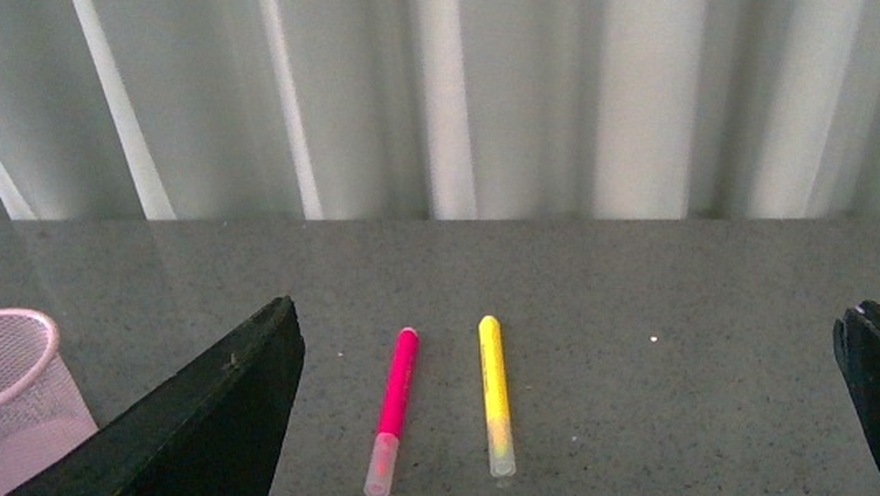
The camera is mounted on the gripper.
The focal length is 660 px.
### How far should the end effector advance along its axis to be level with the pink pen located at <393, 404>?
Roughly 225mm.

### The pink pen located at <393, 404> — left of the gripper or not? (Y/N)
Y

